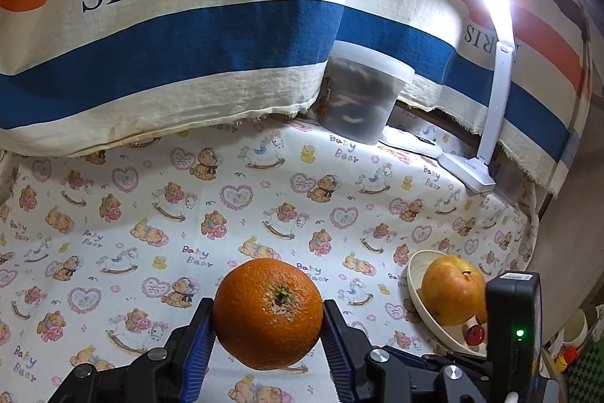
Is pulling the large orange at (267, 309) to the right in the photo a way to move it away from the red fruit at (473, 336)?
No.
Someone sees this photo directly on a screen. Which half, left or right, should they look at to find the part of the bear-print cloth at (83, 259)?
Left.
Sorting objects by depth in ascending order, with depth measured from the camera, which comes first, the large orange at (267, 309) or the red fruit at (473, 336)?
The large orange.
